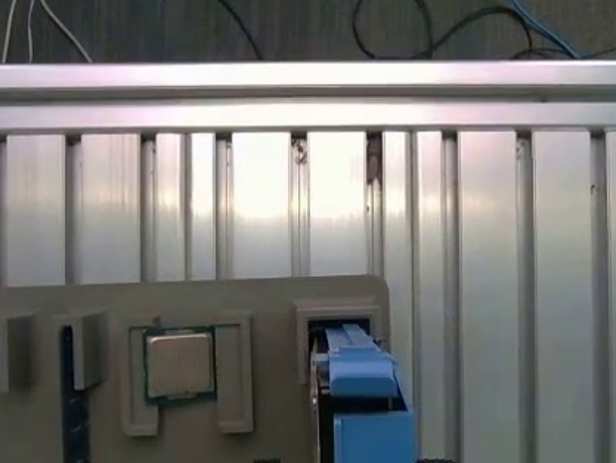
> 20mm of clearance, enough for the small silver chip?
No
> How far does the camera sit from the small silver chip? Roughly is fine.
289mm
